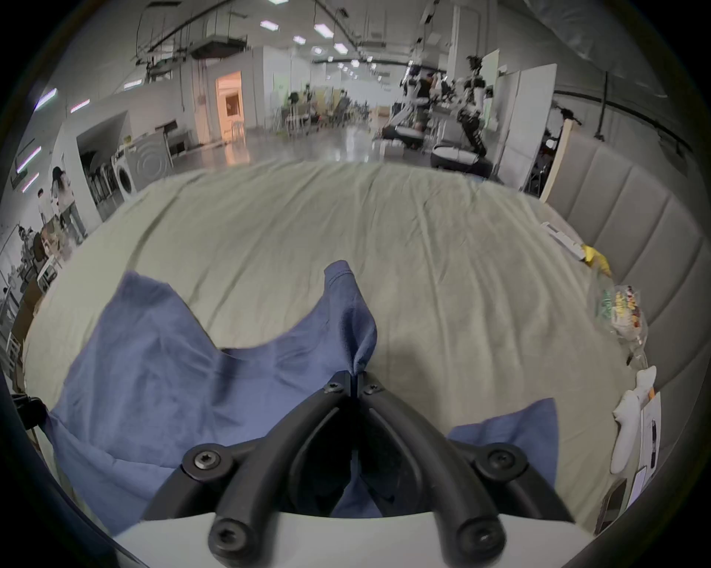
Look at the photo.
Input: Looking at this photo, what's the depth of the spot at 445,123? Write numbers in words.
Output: Two thousand eight hundred twenty-five millimetres
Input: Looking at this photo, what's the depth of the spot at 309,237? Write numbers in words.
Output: Three hundred fourteen millimetres
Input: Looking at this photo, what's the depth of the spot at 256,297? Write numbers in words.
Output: Two hundred thirty-one millimetres
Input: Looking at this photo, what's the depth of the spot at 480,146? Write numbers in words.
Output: One thousand seven hundred fifty-nine millimetres
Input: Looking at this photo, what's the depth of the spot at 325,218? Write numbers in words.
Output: Three hundred fifty-three millimetres
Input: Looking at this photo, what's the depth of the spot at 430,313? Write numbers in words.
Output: Two hundred twenty-nine millimetres
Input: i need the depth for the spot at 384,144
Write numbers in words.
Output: Two thousand five hundred twenty-eight millimetres
